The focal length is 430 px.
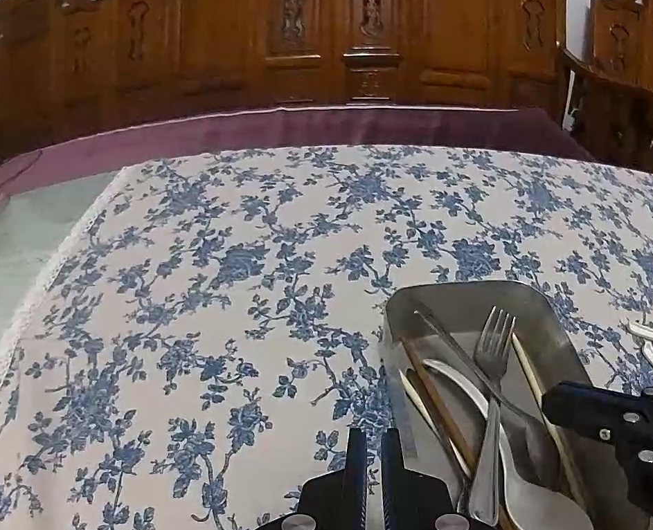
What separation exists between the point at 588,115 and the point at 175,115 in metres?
1.180

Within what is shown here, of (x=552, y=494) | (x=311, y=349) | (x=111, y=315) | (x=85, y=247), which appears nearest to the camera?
(x=552, y=494)

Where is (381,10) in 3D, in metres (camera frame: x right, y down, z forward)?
(0.135, -0.750, 1.077)

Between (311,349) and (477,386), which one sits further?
(311,349)

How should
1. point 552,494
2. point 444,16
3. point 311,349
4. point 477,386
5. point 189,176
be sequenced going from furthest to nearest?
1. point 444,16
2. point 189,176
3. point 311,349
4. point 477,386
5. point 552,494

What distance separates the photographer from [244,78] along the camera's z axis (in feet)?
3.833

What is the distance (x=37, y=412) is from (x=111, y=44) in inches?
50.18

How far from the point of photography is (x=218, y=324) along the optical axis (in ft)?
1.144

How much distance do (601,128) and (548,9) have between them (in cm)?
47.2

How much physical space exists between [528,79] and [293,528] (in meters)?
1.365

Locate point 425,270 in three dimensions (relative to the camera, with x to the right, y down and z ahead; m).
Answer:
(0.092, 0.005, 0.392)

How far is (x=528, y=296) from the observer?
29.0cm

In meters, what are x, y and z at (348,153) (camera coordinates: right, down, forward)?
(0.029, -0.164, 0.608)

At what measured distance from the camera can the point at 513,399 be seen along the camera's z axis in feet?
0.886

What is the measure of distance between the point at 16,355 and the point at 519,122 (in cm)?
120.3

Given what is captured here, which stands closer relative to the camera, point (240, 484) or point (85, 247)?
point (240, 484)

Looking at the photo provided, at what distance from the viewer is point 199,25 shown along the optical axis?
1106 mm

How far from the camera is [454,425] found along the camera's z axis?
0.251 meters

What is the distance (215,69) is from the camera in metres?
1.159

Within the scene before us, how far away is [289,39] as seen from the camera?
1.122m

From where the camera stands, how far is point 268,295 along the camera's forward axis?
376mm

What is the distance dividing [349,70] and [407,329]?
104.7 centimetres

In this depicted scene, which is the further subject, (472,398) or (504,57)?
(504,57)
